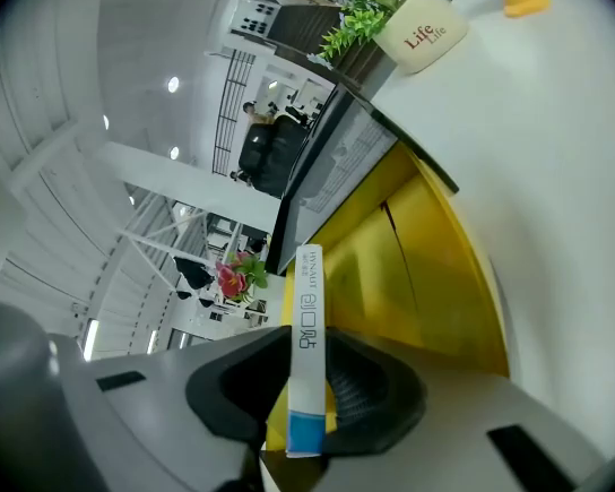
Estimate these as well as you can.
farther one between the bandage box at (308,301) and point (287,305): Point (287,305).
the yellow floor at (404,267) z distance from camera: 0.111 meters.
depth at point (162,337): 4.277 meters.
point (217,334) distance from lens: 5.016 meters.
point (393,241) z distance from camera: 0.126 meters.
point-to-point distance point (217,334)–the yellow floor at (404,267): 6.504 meters.
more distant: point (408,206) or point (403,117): Point (403,117).
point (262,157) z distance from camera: 0.993 meters.
